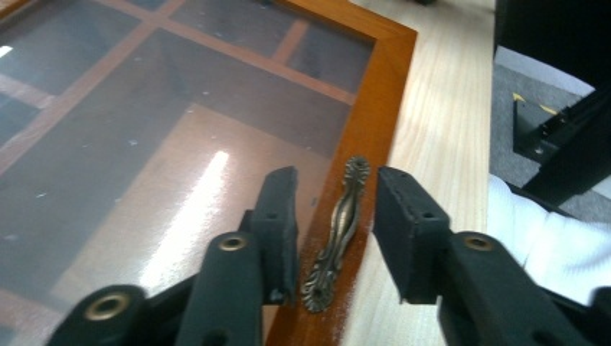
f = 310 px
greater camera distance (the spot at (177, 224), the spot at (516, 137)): the spot at (516, 137)
